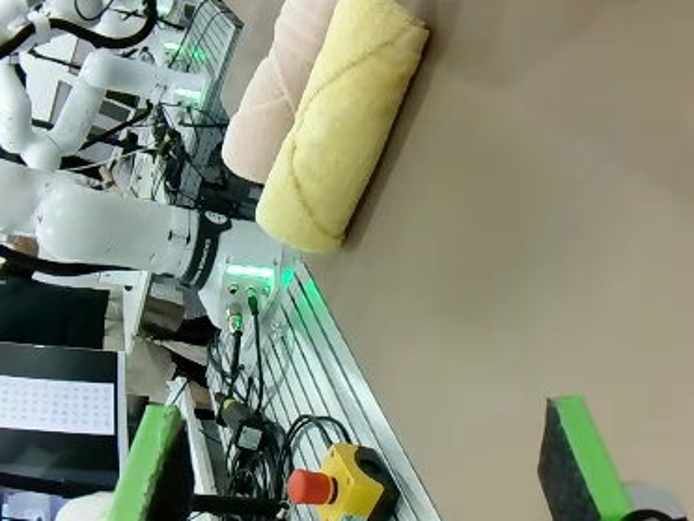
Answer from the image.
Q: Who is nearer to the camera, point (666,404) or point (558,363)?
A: point (666,404)
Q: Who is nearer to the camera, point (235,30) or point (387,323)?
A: point (387,323)
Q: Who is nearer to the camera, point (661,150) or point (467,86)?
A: point (661,150)
